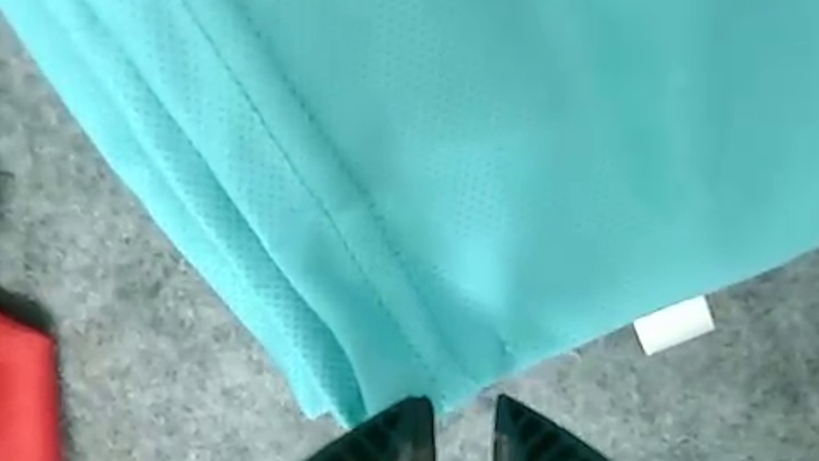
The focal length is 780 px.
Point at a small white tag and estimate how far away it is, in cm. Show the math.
Pixel: (675, 326)
Edges: (638, 339), (709, 311)
Apparent size = √((709 - 638)² + (339 - 311)²) = 76 px
Actual size ≈ 1.4 cm
Depth = focal length · actual size / apparent size = 780 · 1.4 / 76 = 14.4 cm
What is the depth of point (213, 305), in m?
0.136
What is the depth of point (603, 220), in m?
0.137
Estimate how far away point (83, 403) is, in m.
0.144
